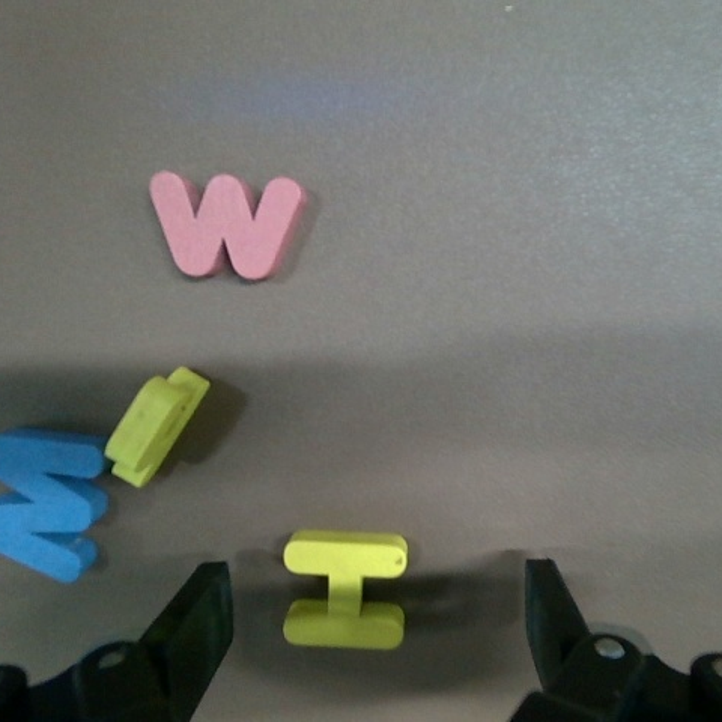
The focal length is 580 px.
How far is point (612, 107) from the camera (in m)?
0.140
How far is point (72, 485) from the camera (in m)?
0.151
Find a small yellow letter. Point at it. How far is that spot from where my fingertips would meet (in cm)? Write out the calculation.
Where the fingertips would meet: at (378, 575), depth ≈ 16.4 cm
Small yellow letter: at (157, 424), depth ≈ 13.2 cm
Forward = object depth - fingertip depth = 13.2 - 16.4 = -3.2 cm
Right of the fingertips ≈ -4.8 cm
Down from the fingertips ≈ -4.6 cm
Straight-line distance = √(forward² + right² + down²) = √((-3.2)² + (-4.8)² + (-4.6)²) = 7.4 cm
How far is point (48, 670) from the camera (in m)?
0.165
